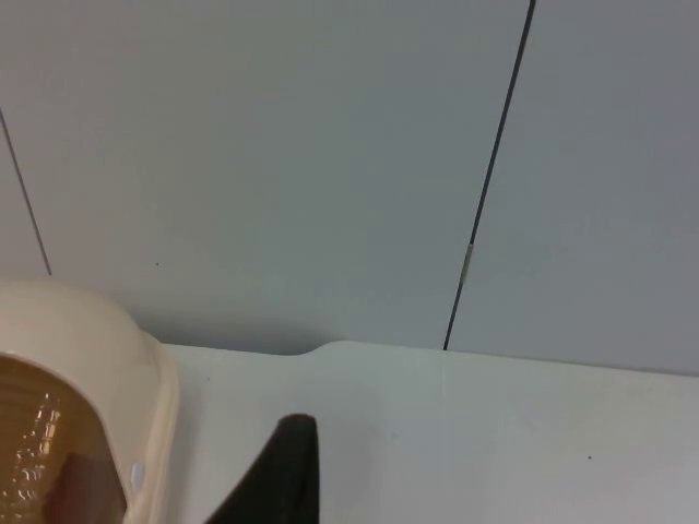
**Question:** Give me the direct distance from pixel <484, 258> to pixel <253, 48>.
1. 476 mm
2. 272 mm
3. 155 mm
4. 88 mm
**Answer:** 2. 272 mm

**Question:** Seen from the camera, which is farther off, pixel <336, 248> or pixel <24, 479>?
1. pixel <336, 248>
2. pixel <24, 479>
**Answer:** 1. pixel <336, 248>

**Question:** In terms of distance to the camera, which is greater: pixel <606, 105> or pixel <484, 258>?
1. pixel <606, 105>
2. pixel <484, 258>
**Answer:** 2. pixel <484, 258>

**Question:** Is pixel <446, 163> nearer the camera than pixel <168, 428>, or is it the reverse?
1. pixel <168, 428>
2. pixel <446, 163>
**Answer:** 1. pixel <168, 428>

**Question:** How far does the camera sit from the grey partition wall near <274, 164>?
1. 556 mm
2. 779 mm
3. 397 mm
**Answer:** 1. 556 mm

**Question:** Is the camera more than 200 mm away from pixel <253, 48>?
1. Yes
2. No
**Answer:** 1. Yes

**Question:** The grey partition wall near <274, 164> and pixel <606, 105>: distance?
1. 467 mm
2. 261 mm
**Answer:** 2. 261 mm

